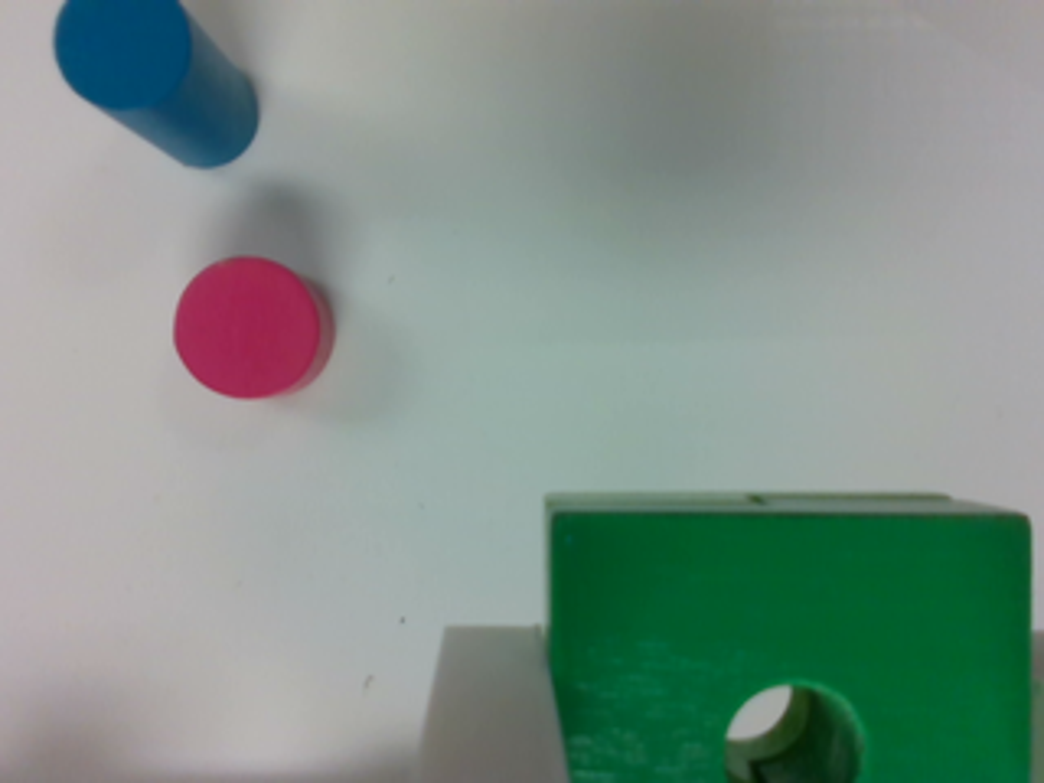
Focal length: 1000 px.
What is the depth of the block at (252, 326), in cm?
24.1
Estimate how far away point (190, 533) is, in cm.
26.9
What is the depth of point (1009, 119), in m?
0.273
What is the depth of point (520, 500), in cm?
27.2
